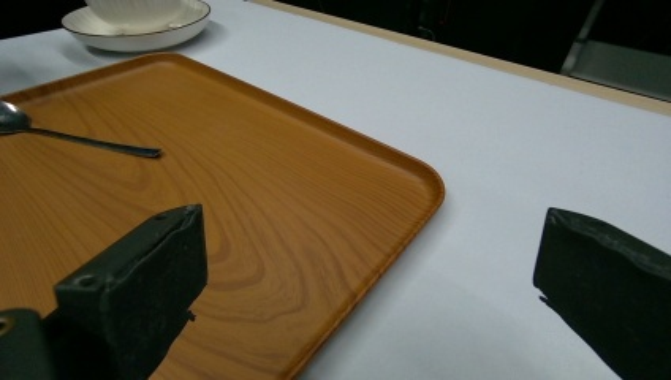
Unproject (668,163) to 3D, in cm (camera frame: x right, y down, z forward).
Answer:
(26.6, -2.1, 27.2)

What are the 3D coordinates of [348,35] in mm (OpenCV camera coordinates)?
(20, -219, 488)

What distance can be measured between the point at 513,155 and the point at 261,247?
21.5 cm

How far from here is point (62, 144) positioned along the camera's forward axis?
0.282m

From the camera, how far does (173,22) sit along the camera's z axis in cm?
47.1

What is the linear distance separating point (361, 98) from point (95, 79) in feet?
0.940

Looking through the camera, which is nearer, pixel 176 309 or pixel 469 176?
pixel 176 309

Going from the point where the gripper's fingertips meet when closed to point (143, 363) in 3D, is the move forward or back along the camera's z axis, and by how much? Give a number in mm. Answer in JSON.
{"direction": "back", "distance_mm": 49}

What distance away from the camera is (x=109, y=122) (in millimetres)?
307

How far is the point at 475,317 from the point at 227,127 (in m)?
0.243

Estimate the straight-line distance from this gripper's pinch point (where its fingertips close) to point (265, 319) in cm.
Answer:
9.7

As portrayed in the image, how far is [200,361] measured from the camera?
0.159 metres

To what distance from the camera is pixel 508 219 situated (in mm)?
230

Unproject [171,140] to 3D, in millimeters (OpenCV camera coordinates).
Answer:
(-138, -42, 289)

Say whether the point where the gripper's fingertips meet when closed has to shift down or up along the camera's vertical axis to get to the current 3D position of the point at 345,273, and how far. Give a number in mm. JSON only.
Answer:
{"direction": "down", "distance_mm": 41}

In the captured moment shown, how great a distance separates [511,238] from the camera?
21.7cm

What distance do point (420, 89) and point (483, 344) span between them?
0.892 feet

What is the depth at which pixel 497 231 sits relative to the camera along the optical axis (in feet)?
0.726

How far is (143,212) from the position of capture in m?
0.226

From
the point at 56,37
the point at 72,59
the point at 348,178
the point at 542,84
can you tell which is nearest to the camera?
the point at 348,178

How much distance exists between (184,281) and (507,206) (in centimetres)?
22.2

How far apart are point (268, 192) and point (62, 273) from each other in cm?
12.7

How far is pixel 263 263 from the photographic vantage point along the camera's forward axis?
19.9 cm

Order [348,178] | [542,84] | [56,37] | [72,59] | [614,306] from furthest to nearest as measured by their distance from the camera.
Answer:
[56,37]
[72,59]
[542,84]
[348,178]
[614,306]

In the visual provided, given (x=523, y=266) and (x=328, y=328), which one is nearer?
(x=328, y=328)

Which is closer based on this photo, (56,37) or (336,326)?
(336,326)

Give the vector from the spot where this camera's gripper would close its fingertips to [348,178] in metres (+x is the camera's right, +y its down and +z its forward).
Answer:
(0.002, -0.015, 0.143)
